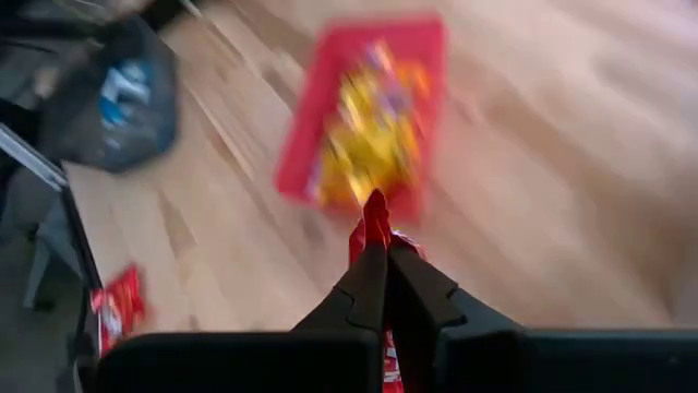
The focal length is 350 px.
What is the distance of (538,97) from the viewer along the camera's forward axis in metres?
0.32

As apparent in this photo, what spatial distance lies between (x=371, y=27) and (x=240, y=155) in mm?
208

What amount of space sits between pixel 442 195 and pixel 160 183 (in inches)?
14.02

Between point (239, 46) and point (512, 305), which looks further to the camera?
point (239, 46)

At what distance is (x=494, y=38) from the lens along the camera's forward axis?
1.178 ft

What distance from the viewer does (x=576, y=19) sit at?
33.6 centimetres

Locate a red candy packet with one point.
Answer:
[375,216]

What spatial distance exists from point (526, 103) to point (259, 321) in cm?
32.9

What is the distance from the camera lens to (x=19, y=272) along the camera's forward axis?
5.780 feet

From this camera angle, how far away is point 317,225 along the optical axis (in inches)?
14.08

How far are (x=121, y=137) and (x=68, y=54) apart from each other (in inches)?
6.72

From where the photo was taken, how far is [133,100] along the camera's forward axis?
484mm

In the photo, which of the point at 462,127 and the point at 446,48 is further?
the point at 446,48

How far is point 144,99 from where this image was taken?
47.3 cm

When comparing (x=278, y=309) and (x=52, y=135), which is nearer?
(x=278, y=309)

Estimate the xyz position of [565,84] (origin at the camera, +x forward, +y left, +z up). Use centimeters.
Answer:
(31.9, -19.1, 10.2)

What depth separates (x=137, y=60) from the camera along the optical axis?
0.50 meters

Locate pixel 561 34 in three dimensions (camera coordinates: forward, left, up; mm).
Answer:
(337, -197, 156)
